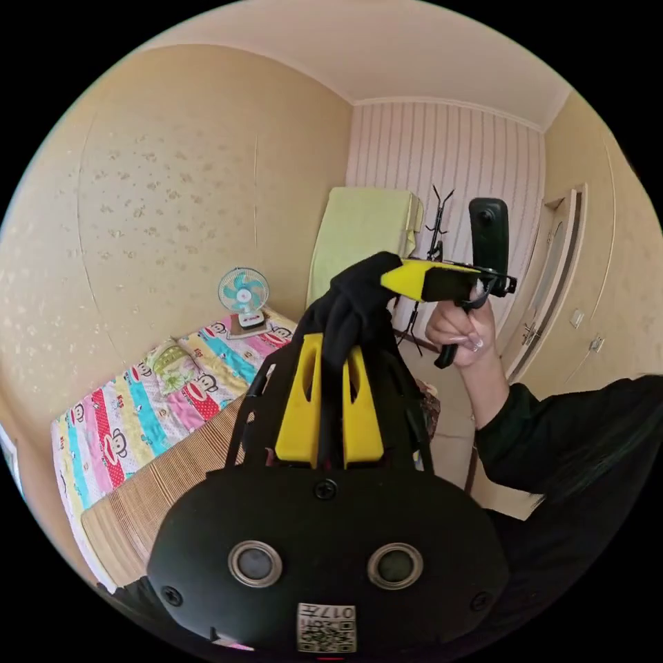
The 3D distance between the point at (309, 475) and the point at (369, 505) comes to 19 mm.
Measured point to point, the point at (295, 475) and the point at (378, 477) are 25 mm apart.
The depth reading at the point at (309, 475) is 49 mm.
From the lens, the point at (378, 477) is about 48 mm away.
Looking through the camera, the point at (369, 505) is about 41 mm away.
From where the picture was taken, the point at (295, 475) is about 49 mm away.
